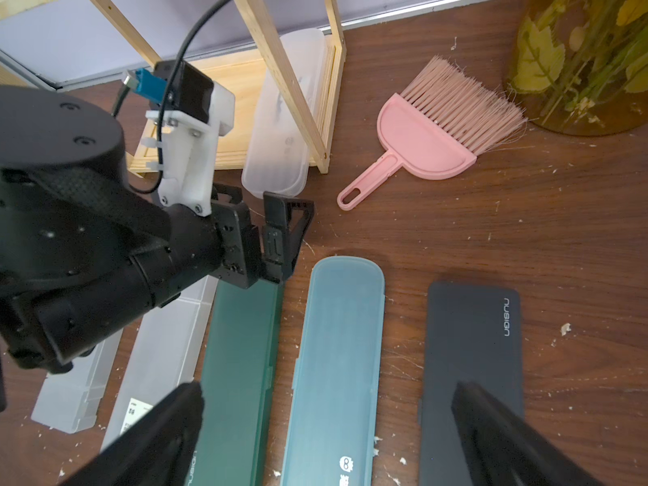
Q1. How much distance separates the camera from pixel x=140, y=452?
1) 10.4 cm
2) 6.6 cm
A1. 2

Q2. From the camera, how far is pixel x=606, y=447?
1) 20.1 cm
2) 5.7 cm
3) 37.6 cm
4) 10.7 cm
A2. 1

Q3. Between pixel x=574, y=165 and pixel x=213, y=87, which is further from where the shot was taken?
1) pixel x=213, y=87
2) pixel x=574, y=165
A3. 2

